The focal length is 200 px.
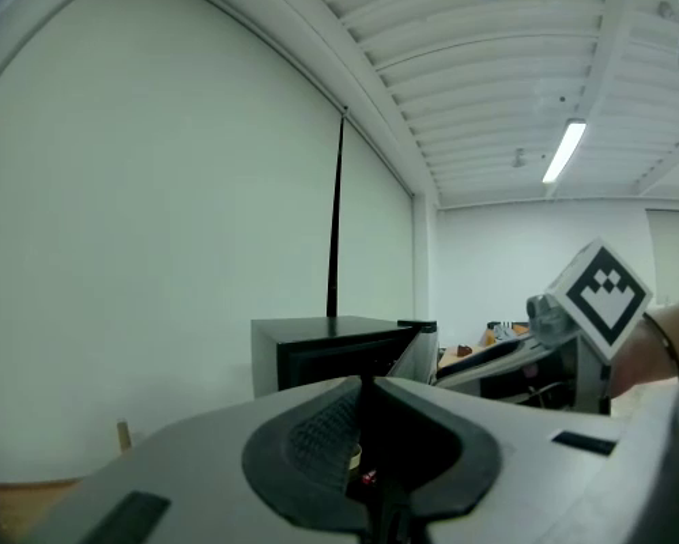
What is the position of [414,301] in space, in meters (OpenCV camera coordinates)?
(1.053, 0.416, 2.758)

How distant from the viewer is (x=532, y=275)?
2602 mm

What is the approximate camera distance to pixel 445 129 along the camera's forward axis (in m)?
1.882

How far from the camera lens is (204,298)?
707 millimetres

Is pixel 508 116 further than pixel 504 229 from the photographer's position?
No

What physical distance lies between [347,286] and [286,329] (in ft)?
3.299

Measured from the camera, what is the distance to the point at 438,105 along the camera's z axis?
61.83 inches

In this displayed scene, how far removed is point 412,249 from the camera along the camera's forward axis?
2.827 metres

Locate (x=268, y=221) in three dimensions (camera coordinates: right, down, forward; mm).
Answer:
(-341, -244, 962)

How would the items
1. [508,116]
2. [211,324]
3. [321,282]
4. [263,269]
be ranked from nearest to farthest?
[211,324] → [263,269] → [321,282] → [508,116]

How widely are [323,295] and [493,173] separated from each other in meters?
3.199

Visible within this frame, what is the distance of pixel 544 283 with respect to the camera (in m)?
2.468

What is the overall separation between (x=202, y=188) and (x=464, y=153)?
9.563 feet

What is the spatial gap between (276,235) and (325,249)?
37.9 cm

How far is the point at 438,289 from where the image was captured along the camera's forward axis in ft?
10.806

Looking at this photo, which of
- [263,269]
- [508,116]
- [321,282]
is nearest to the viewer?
[263,269]

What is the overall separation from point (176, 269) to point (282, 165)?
2.390 feet

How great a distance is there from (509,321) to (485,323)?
1.419 ft

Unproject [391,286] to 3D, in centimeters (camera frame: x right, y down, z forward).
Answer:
(54.2, 15.1, 210.9)

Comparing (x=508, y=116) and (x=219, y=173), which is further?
(x=508, y=116)

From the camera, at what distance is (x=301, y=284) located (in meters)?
1.125

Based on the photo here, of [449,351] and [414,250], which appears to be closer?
[449,351]

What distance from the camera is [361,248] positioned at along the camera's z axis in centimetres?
162.6
